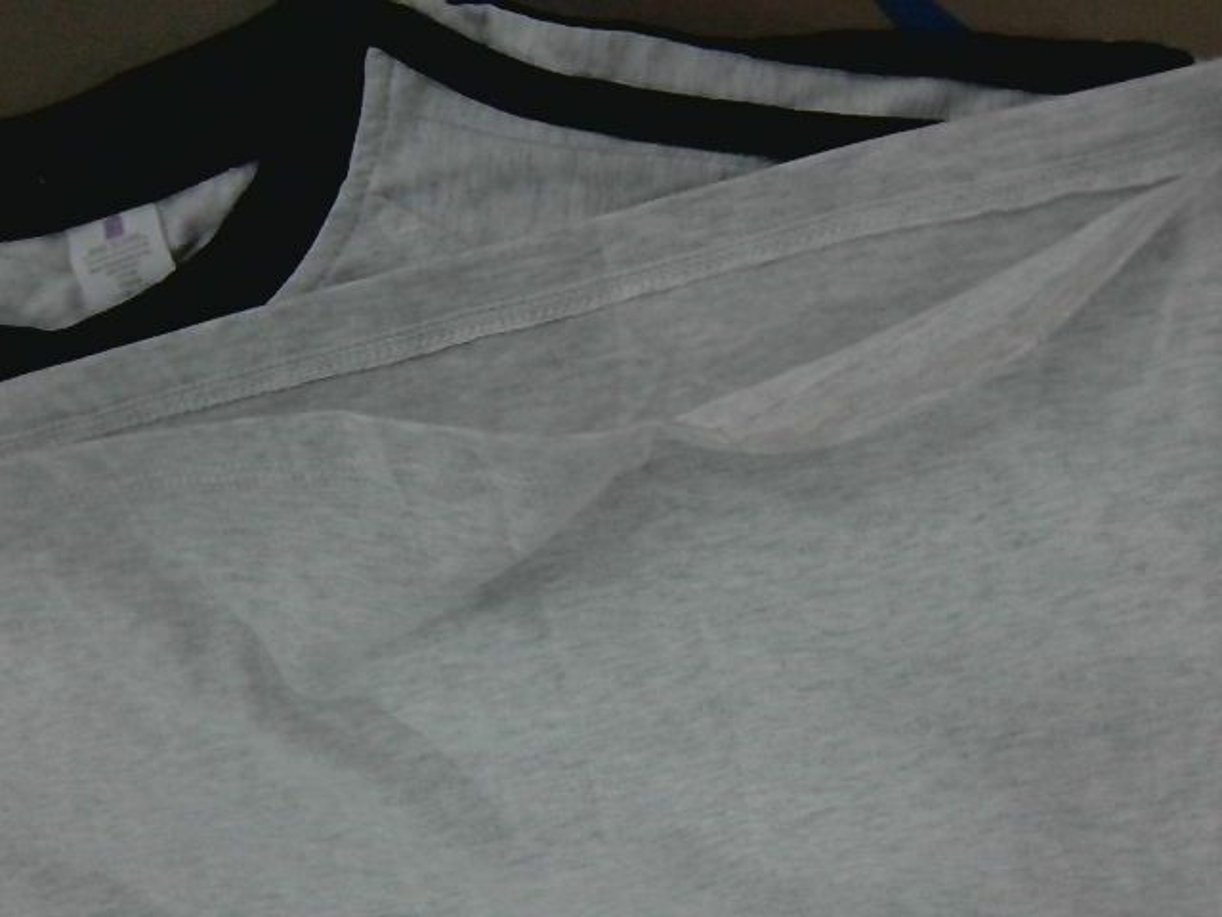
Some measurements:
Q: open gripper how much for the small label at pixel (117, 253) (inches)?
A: Roughly 1.0 inches.
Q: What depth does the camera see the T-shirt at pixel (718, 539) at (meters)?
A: I'd estimate 0.239 meters.
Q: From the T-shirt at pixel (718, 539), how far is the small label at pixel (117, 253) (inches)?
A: Just about 6.9 inches.
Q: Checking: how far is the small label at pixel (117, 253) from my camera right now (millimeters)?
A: Close to 228 millimeters.
